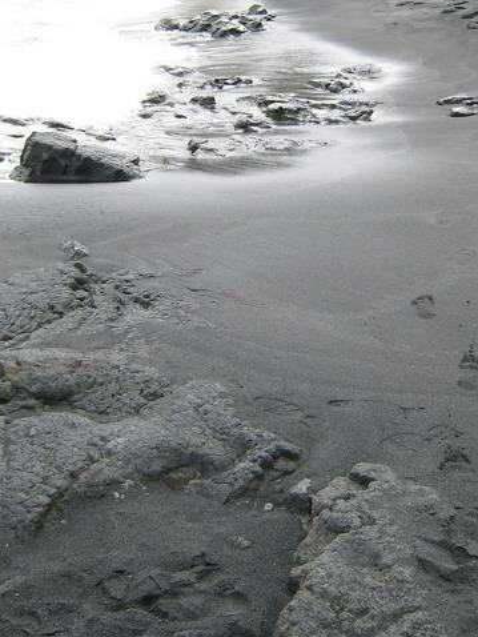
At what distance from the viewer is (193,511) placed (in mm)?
2366

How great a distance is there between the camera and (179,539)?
226 cm

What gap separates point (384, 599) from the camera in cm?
202

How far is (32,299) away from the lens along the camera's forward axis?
10.9 feet

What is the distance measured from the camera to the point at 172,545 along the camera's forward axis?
2.23 metres

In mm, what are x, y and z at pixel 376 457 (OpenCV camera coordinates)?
(427, 428, 2543)

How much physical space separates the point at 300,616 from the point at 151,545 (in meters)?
0.47

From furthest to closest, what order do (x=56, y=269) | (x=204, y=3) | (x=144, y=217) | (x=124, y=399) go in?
(x=204, y=3)
(x=144, y=217)
(x=56, y=269)
(x=124, y=399)

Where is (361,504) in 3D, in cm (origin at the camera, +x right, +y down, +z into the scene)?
(34, 52, 231)

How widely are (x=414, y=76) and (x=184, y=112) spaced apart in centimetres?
300

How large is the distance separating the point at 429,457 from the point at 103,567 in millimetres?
1042

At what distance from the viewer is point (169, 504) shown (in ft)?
7.82

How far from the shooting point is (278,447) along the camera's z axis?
101 inches

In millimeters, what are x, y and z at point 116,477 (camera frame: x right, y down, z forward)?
(-365, 470, 2444)

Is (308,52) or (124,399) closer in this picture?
(124,399)

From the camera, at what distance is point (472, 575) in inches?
83.2

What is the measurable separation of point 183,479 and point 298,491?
1.16ft

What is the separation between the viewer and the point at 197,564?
2.18 metres

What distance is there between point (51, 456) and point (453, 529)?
1.19 meters

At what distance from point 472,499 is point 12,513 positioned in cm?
131

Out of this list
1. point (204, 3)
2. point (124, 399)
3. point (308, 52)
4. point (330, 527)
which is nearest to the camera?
point (330, 527)

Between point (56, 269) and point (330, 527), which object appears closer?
point (330, 527)
